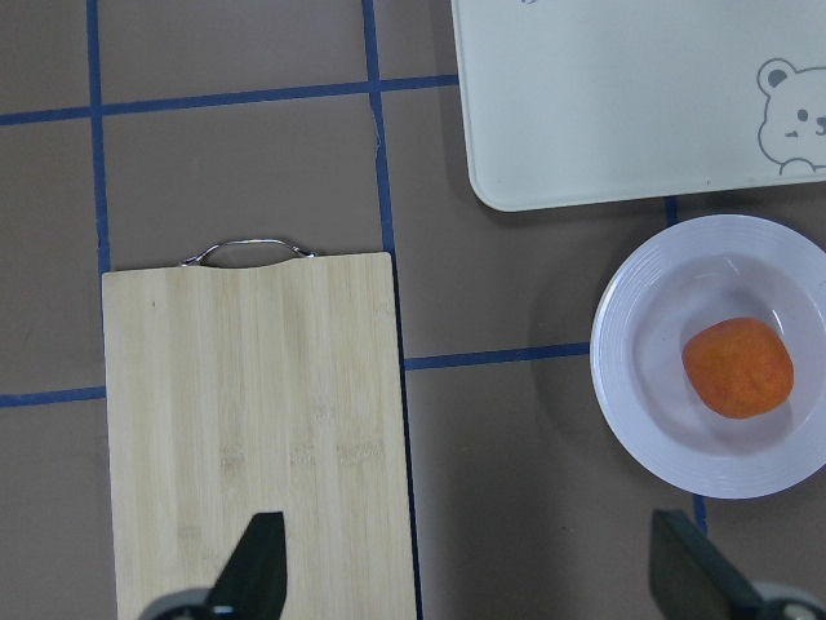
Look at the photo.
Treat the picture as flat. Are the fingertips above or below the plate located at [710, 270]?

below

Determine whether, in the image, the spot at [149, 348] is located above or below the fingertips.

above

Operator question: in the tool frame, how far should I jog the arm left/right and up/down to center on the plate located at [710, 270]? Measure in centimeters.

22.5 centimeters to the right, 5.4 centimeters up

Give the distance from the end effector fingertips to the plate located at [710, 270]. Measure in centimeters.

~41.1 centimeters

